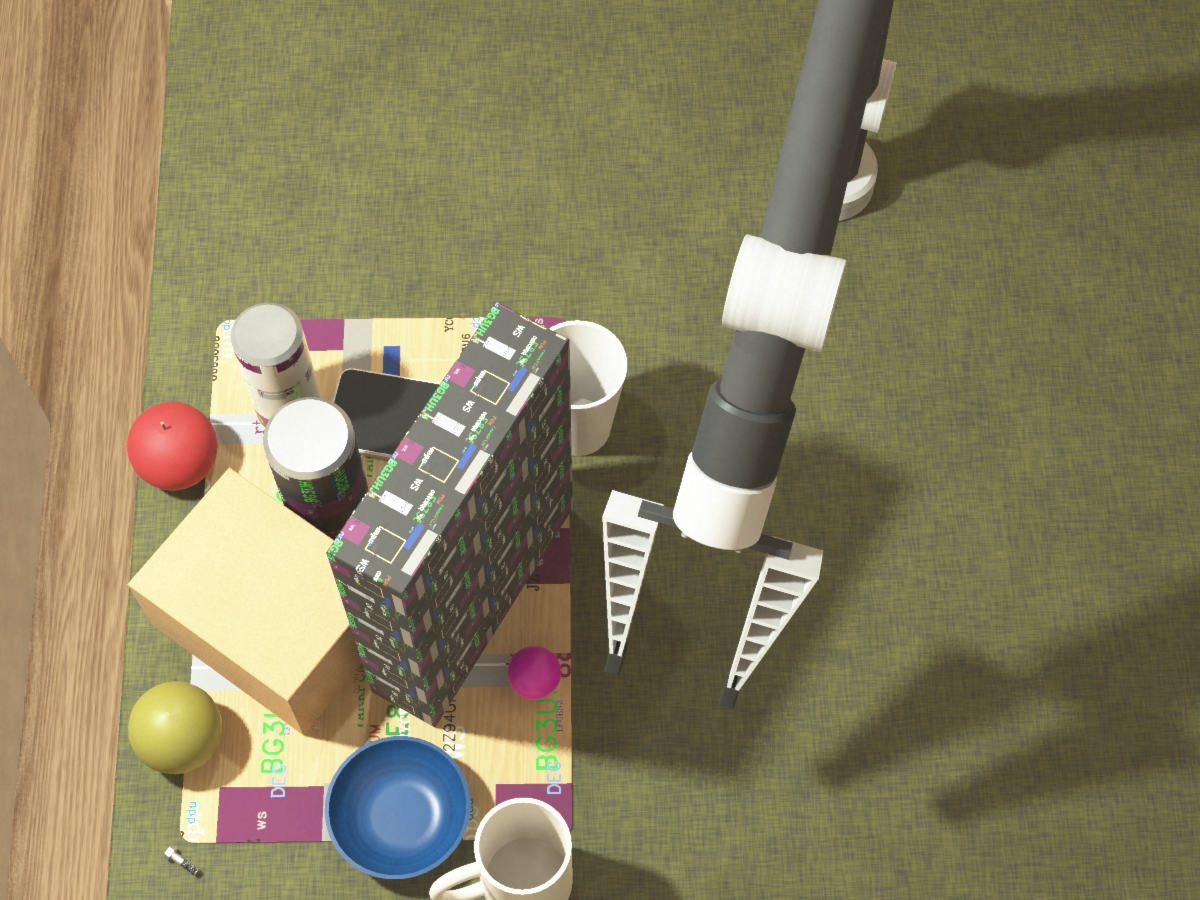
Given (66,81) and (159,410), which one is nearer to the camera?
(159,410)

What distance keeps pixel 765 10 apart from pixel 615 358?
422mm

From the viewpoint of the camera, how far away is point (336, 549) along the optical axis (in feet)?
4.077

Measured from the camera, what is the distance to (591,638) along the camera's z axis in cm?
152.4

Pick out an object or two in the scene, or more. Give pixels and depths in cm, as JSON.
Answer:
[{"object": "can", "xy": [316, 462], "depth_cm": 144.8}]

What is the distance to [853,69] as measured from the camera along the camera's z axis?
3.938 ft

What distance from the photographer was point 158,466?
152.2cm

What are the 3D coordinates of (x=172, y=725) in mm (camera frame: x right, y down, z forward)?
(-303, 195, 1425)

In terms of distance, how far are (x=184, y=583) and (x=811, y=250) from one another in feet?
1.795

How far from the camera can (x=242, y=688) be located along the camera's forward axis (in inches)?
58.81

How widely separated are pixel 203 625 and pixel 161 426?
0.177 m

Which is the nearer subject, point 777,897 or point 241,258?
point 777,897

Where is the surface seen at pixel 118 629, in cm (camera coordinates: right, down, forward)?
(-60.1, 22.4, 251.0)

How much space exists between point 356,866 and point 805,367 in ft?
1.747

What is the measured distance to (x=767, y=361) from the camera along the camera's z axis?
1.179 meters

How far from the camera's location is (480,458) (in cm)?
126.8

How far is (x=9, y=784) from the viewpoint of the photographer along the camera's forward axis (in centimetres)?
239.9

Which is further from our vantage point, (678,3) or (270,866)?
(678,3)
